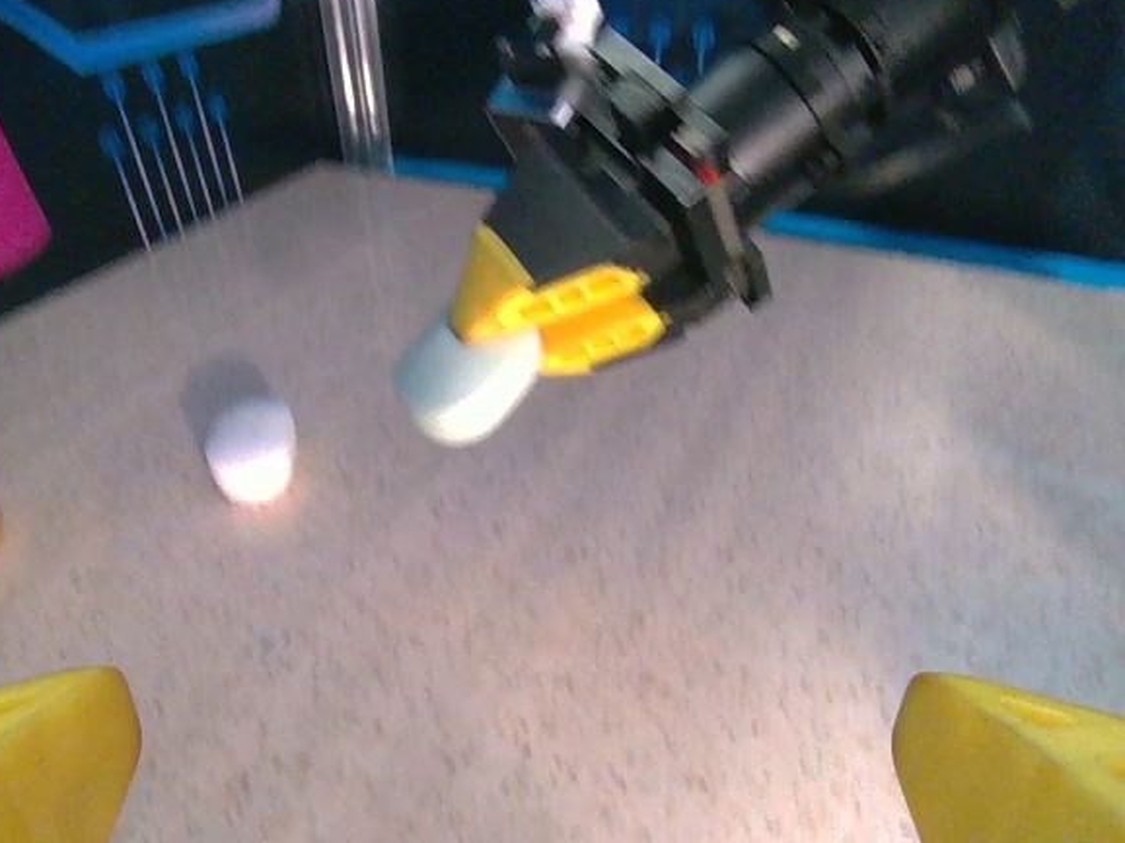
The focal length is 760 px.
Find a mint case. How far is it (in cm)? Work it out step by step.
Position in the image: (466, 384)
Opposite edges: (417, 427), (499, 341)
Size in the image = √((499 - 417)² + (427 - 341)²) = 119 px
Physical size ≈ 4.0 cm
Depth = focal length · physical size / size in the image = 760 · 4.0 / 119 = 25.5 cm
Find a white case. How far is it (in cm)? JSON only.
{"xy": [248, 446], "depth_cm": 36.7}
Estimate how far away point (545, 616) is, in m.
0.312
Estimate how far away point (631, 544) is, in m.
0.343
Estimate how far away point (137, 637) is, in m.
0.311
